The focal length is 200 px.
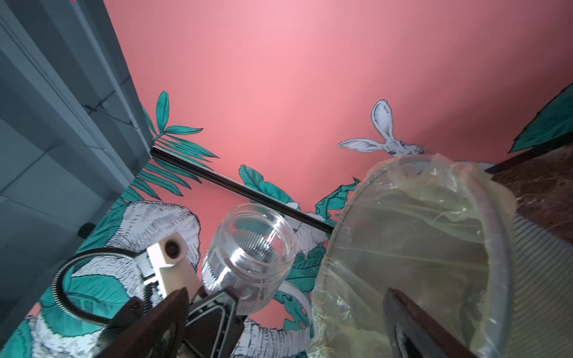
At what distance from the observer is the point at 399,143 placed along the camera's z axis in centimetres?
49.1

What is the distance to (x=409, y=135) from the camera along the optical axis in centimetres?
46.5

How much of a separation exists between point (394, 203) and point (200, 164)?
786 mm

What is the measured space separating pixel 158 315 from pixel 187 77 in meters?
0.61

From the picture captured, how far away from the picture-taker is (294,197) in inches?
33.61

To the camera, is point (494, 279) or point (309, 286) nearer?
point (494, 279)

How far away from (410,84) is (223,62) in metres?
0.41

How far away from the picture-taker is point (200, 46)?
1.544 ft

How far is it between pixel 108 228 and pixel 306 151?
75.8cm

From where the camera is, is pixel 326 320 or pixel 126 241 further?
pixel 126 241

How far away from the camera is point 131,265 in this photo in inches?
27.65

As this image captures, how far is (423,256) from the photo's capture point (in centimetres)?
35.6

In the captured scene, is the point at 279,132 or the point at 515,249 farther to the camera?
the point at 279,132

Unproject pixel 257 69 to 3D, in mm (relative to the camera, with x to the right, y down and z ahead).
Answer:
(-60, -250, 468)

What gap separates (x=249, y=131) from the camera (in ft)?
2.08

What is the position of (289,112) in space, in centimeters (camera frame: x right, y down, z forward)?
(1.6, -17.6, 52.9)

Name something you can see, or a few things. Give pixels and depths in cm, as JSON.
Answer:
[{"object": "green-tinted bag", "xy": [419, 247], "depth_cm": 35.0}]

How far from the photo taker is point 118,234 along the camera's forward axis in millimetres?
729
